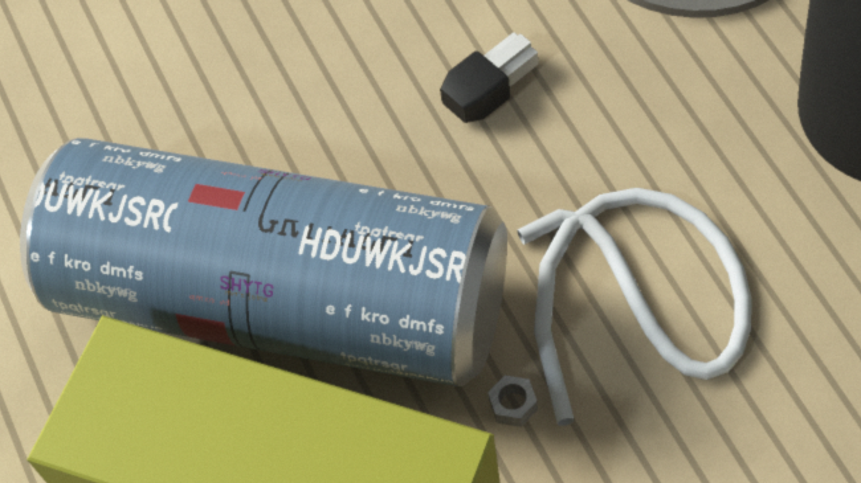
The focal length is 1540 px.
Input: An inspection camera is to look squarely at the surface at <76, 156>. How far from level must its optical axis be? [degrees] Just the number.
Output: 68
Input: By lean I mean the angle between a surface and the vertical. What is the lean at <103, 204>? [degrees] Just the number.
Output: 79
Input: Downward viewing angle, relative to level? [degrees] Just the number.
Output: 59
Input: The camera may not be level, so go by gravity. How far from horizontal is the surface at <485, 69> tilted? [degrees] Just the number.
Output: 1
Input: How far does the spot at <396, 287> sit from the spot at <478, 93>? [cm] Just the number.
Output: 10.0
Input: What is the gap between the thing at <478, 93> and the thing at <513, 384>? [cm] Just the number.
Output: 9.4
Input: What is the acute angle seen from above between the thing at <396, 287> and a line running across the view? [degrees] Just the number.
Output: 14
